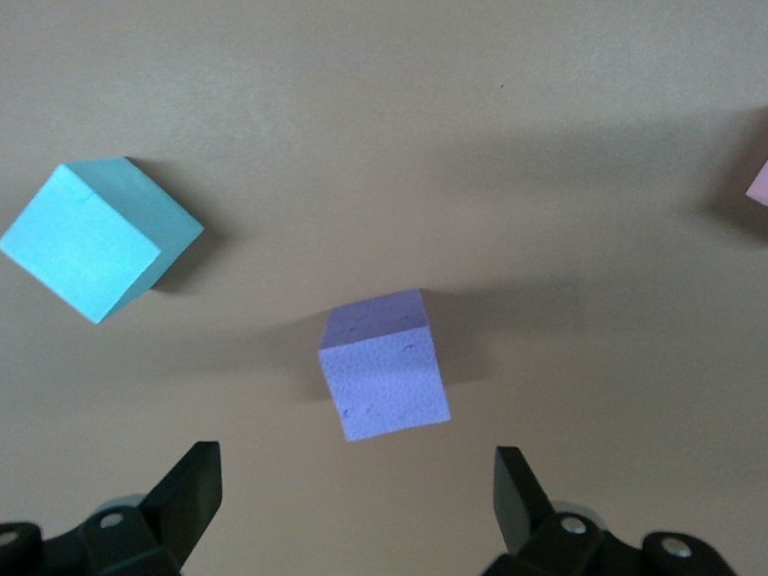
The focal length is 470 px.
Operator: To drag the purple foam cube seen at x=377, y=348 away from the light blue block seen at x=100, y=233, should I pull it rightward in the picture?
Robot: Yes.
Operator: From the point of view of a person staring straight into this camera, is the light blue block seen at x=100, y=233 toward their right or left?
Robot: Right.
